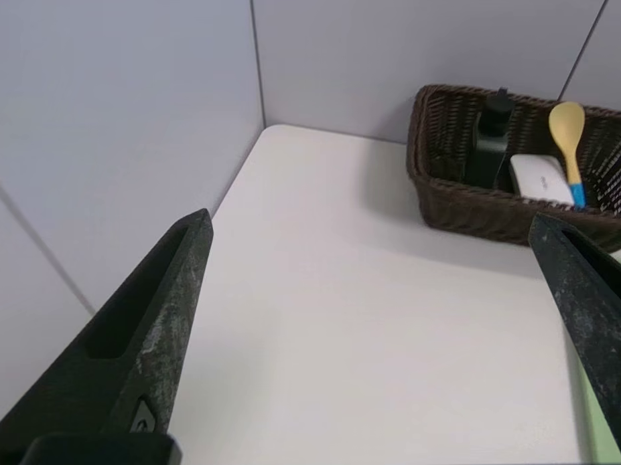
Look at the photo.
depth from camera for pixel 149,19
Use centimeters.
About 35.8 cm from the camera.
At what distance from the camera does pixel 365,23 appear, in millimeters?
529 mm or so.
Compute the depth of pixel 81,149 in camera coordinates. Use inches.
About 12.3 in.
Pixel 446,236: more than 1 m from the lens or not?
No.
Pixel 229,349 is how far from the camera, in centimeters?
About 43.0 cm.
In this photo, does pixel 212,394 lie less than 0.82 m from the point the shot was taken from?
Yes.
